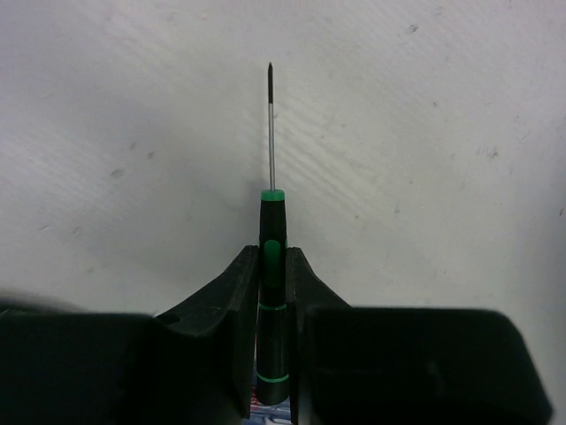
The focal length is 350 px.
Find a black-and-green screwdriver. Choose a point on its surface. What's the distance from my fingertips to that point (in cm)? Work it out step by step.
Where the fingertips would meet: pixel (271, 255), depth ≈ 14.9 cm
Black-and-green screwdriver: pixel (271, 362), depth ≈ 14.3 cm
Forward = object depth − fingertip depth = 14.3 − 14.9 = -0.6 cm
Right of the fingertips ≈ 0.0 cm
Down from the fingertips ≈ 4.4 cm
Distance = √(forward² + right² + down²) = √((-0.6)² + 0.0² + 4.4²) = 4.4 cm
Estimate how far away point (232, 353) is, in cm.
7.4
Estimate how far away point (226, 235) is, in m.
0.17
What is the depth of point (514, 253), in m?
0.21
